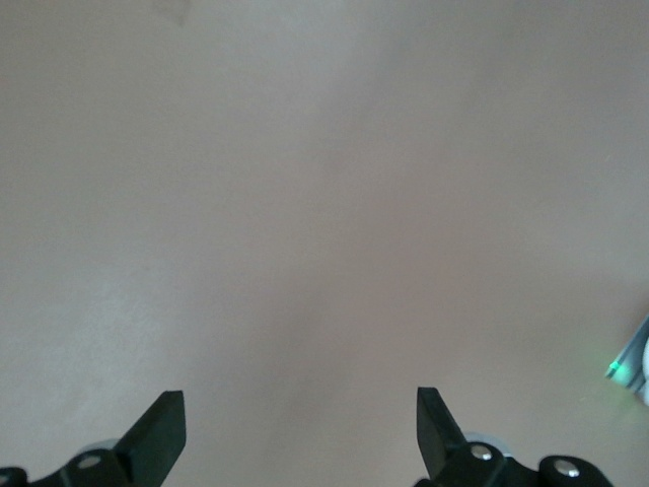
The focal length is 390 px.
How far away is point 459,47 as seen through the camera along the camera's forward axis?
379mm

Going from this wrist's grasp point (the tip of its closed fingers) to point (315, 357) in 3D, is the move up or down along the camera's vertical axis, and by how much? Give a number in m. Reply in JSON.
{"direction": "down", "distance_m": 0.056}

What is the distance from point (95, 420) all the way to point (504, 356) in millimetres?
455

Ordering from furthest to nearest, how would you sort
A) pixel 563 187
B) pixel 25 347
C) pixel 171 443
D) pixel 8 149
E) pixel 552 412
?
pixel 552 412, pixel 563 187, pixel 25 347, pixel 8 149, pixel 171 443

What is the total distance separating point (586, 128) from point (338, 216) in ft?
0.944

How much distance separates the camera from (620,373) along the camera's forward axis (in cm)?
50.5

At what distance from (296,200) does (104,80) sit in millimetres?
194

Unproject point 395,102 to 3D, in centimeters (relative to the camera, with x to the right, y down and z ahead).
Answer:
(6.6, -14.0, 38.0)

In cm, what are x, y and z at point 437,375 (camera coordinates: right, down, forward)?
(12.8, 14.9, 45.6)

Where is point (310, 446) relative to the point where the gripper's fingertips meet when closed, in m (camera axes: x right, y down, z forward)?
(-0.009, 0.165, 0.282)

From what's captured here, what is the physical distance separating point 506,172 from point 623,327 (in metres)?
0.265

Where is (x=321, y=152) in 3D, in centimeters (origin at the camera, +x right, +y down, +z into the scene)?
(-0.5, -9.2, 37.8)

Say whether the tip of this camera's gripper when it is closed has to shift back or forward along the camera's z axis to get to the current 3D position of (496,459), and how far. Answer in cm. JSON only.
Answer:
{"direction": "back", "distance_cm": 6.3}

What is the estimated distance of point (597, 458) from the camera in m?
0.529

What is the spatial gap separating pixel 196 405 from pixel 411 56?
0.413 metres

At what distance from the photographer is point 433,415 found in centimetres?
12.7

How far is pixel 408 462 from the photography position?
475mm

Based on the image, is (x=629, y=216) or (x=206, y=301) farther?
(x=629, y=216)

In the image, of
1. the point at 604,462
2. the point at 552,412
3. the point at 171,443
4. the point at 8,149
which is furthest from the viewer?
the point at 604,462

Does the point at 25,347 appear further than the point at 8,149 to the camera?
Yes

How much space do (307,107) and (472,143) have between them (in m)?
0.172

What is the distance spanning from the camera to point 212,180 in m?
0.366

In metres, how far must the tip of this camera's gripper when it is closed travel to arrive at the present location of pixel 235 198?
0.248

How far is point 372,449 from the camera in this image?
18.20 inches

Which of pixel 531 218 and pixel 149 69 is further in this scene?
pixel 531 218

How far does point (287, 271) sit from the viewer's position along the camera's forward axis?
39.8 centimetres

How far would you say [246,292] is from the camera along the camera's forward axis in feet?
1.297
